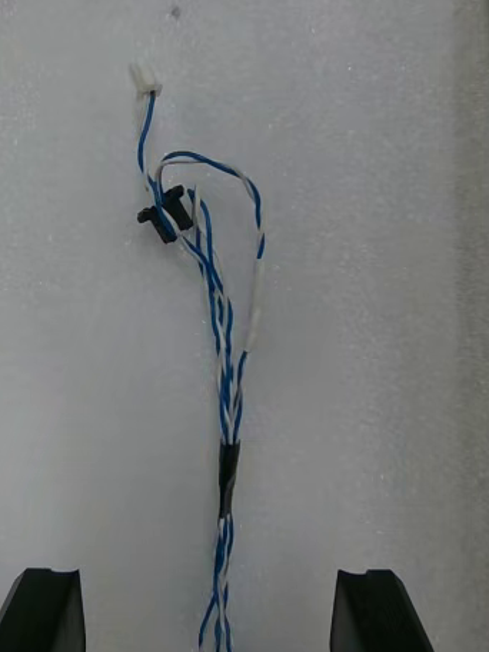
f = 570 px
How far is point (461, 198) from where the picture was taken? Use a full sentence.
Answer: As far as I can tell, point (461, 198) is 5.6 inches from the camera.
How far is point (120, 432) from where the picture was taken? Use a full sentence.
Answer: As far as I can tell, point (120, 432) is 5.8 inches from the camera.
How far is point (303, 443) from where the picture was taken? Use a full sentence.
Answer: As far as I can tell, point (303, 443) is 5.9 inches from the camera.
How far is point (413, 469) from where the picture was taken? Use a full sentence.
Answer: As far as I can tell, point (413, 469) is 5.9 inches from the camera.
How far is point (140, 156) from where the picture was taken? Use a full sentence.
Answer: As far as I can tell, point (140, 156) is 5.5 inches from the camera.
